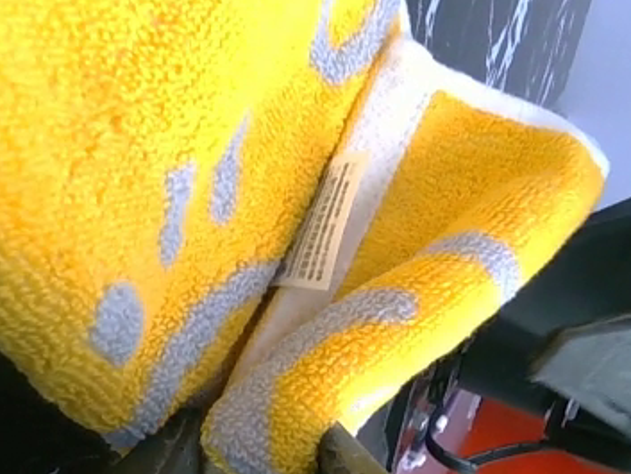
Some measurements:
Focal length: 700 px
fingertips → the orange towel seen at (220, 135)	6 cm
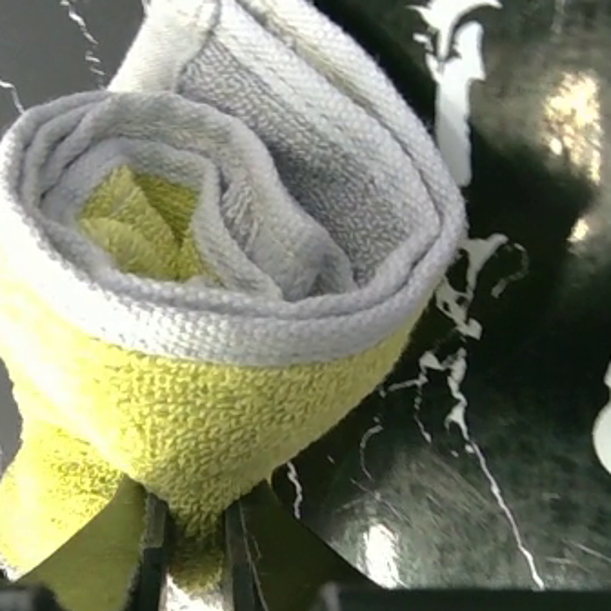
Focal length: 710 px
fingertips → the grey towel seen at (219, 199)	6 cm
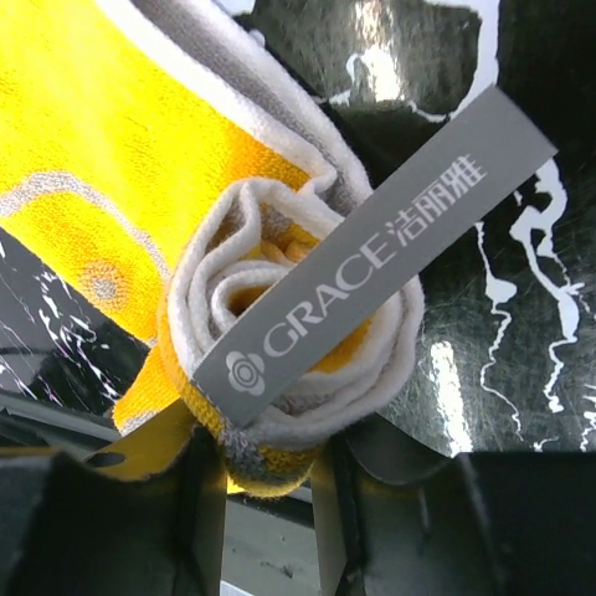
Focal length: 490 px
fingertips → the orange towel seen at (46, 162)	9 cm
